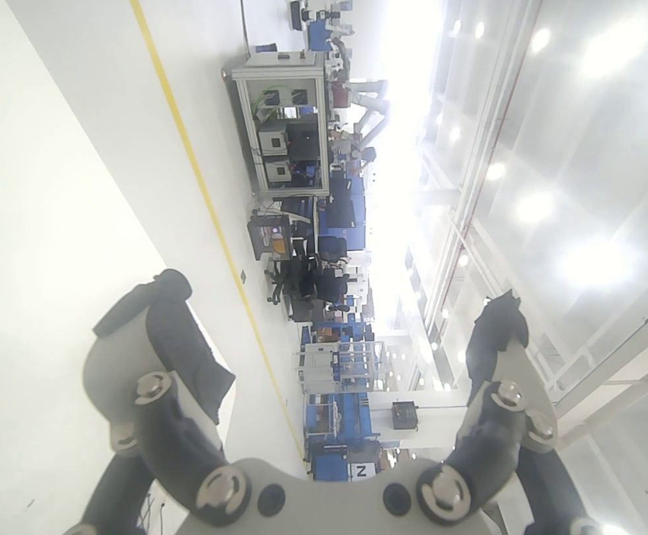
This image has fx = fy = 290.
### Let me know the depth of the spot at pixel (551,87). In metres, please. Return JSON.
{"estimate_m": 4.536}

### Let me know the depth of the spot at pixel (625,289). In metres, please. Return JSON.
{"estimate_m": 3.886}

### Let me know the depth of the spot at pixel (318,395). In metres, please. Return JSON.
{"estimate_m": 6.669}

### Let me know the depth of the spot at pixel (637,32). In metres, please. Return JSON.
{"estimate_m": 3.410}

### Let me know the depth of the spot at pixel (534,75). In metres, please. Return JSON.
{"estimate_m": 4.796}

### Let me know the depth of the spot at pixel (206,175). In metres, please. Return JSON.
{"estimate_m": 2.388}

